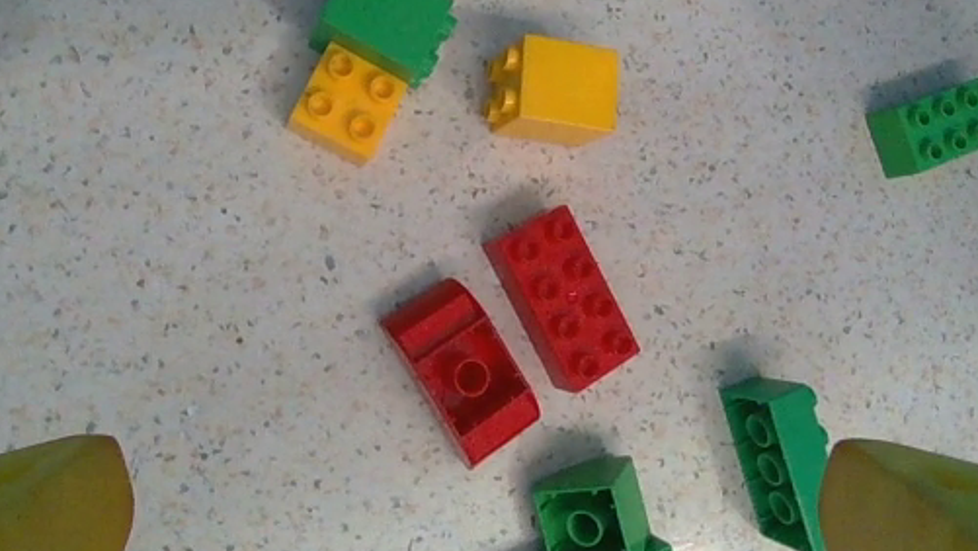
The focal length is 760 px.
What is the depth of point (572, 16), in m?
0.318
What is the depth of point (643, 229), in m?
0.316
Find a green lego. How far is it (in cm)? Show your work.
Location: (922, 133)
Endpoints: (931, 95), (952, 159)
Apparent size = sqrt((952 - 931)**2 + (159 - 95)**2) = 67 px
True size ~ 3.0 cm
Distance from the camera = focal length * true size / apparent size = 760 * 3.0 / 67 = 34.0 cm
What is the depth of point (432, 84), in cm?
29.6
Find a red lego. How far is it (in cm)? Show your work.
Location: (545, 264)
Endpoints: (523, 223), (601, 376)
Apparent size = sqrt((601 - 523)**2 + (376 - 223)**2) = 172 px
True size ~ 6.3 cm
Distance from the camera = focal length * true size / apparent size = 760 * 6.3 / 172 = 27.8 cm
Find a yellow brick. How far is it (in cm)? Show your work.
Location: (553, 88)
Endpoints: (488, 79), (617, 101)
Apparent size = sqrt((617 - 488)**2 + (101 - 79)**2) = 131 px
True size ~ 5.0 cm
Distance from the camera = focal length * true size / apparent size = 760 * 5.0 / 131 = 29.0 cm
